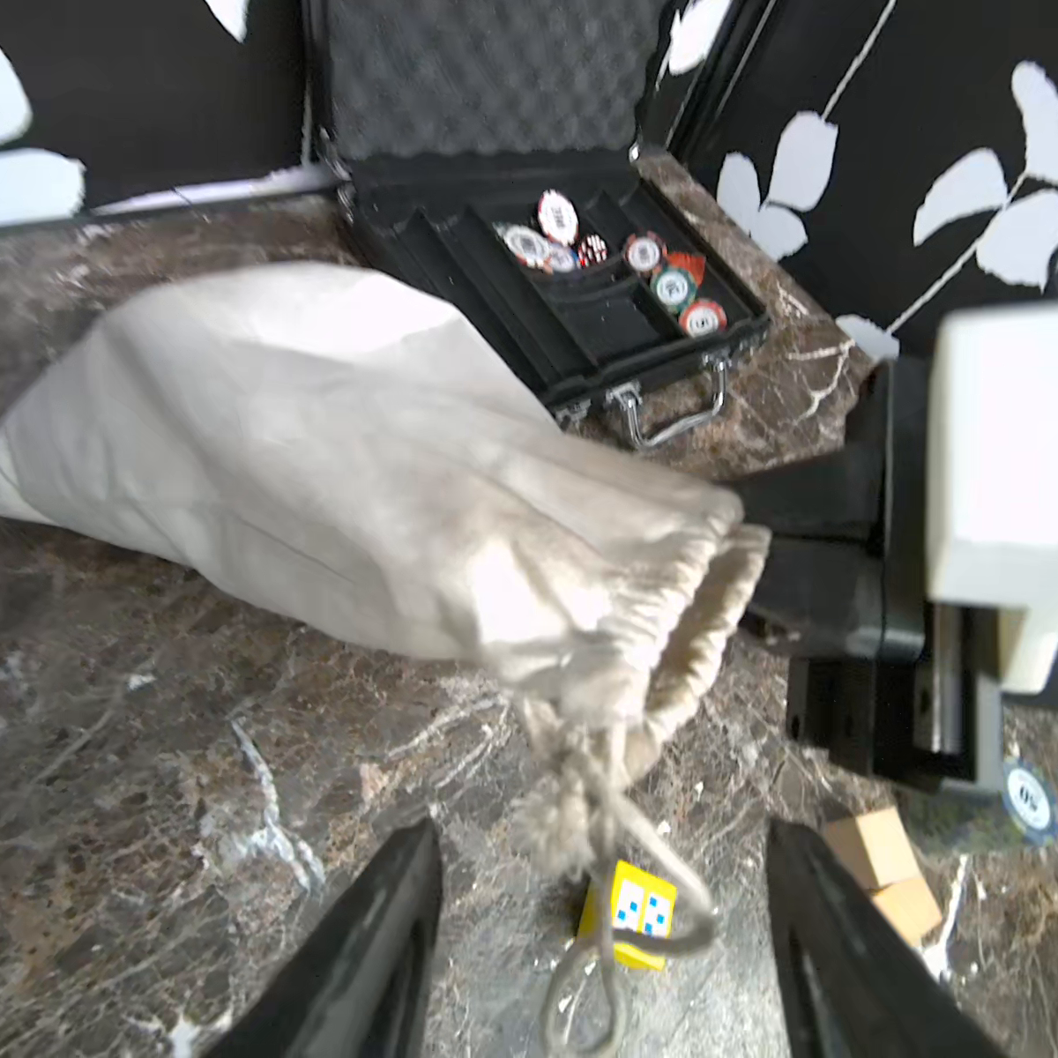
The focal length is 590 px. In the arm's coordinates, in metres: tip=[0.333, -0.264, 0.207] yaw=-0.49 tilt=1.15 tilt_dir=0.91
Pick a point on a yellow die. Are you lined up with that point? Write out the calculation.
Yellow die: pixel (642, 897)
Where the gripper would land, going straight down: (433, 934)
Error right in the image ≈ 0.084 m
Error up in the image ≈ 0.013 m
Image right, in the arm's axes = (cos(yaw), sin(yaw)) = (cos(-0.49), sin(-0.49)) = (0.882, -0.471)
Image up, in the arm's axes = (-sin(yaw), cos(yaw)) = (0.471, 0.882)
Move = error right * image right + error up * image up = 0.084 * (0.882, -0.471) + 0.013 * (0.471, 0.882) = (0.080, -0.028) m
Target = tip + move = (0.333, -0.264) + (0.080, -0.028) = (0.413, -0.292) m
Length of the move = sqrt(0.080^2 + (-0.028)^2) = 0.085 m
Lined up (within 0.02 m)? 0.085 >= 0.02, so no
